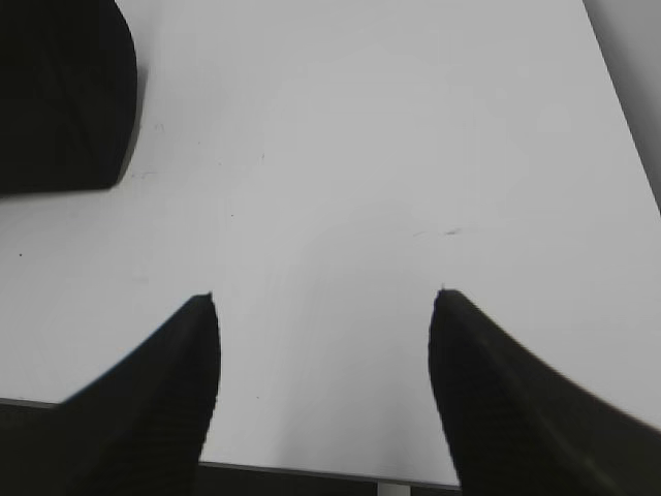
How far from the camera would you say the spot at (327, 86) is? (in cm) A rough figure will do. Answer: 46 cm
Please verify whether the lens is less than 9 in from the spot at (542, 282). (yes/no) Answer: no
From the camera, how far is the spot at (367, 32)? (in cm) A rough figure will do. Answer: 50 cm
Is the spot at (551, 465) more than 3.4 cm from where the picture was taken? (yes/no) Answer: yes
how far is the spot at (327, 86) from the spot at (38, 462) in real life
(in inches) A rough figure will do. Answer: 17 in
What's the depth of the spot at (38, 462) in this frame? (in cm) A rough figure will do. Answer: 6 cm
